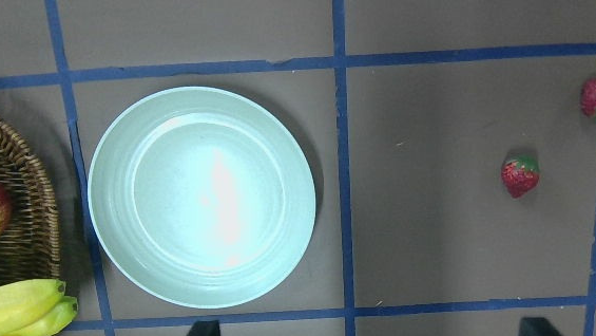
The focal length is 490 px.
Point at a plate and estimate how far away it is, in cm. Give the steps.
Position in the image: (202, 192)
Edge pixels: (89, 197), (314, 197)
Span in the image = 314 - 89 = 225 px
Actual span ≈ 19.6 cm
Depth = focal length * actual span / span in the image = 490 * 19.6 / 225 = 42.7 cm
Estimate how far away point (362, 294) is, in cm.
48.0
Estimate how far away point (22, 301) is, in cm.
37.7
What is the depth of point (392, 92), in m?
0.43
